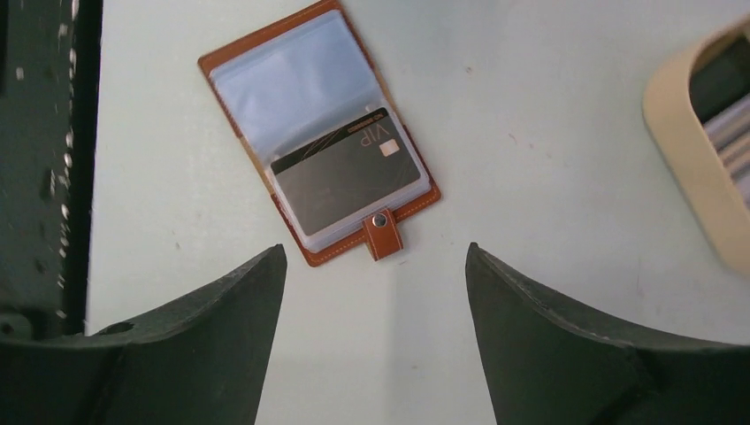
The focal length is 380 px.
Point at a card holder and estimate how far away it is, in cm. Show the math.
Pixel: (295, 80)
Opposite edges: (267, 27), (386, 251)
Size in the image = √((386 - 267)² + (251 - 27)²) = 254 px
Actual size ≈ 17.0 cm
Distance from the camera = focal length · actual size / size in the image = 380 · 17.0 / 254 = 25.4 cm
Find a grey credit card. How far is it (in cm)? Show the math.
Pixel: (352, 167)
Opposite edges: (287, 200), (404, 141)
Size in the image = √((404 - 287)² + (200 - 141)²) = 131 px
Actual size ≈ 8.6 cm
Distance from the camera = focal length · actual size / size in the image = 380 · 8.6 / 131 = 24.9 cm
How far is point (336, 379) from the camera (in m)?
0.266
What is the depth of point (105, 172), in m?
0.249
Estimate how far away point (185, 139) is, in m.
0.253
